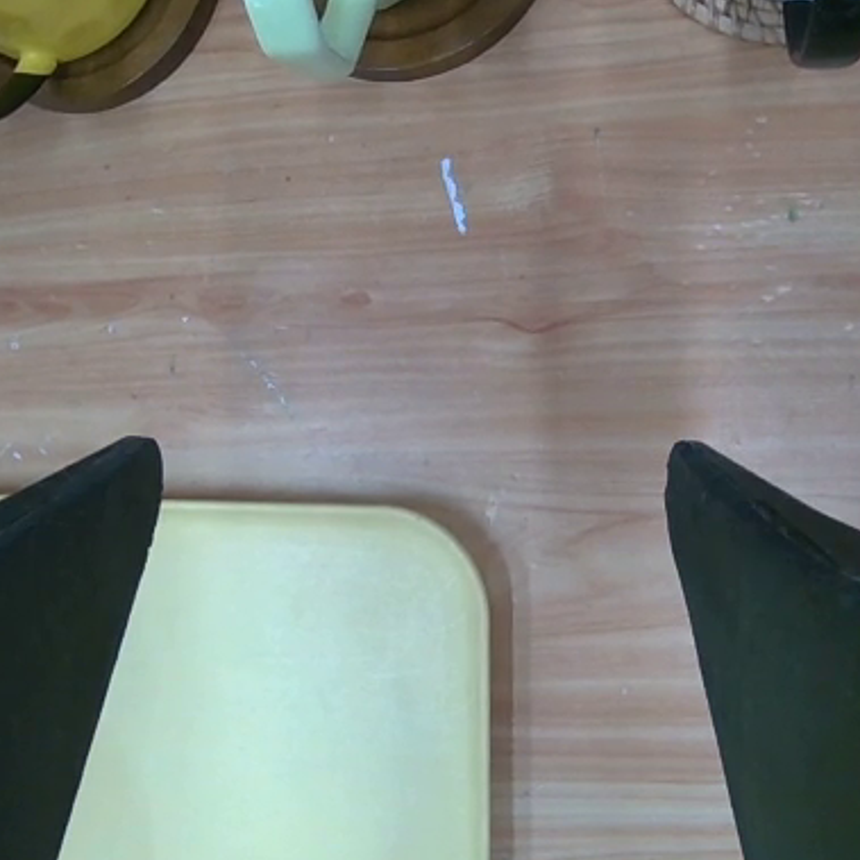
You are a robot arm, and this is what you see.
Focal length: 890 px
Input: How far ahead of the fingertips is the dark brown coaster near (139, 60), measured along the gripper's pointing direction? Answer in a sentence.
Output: Looking down the gripper's axis, the fingertips are behind the dark brown coaster near (139, 60) by 19.5 centimeters.
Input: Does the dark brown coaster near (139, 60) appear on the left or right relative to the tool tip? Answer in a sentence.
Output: Measured against the claw, the dark brown coaster near (139, 60) lies left.
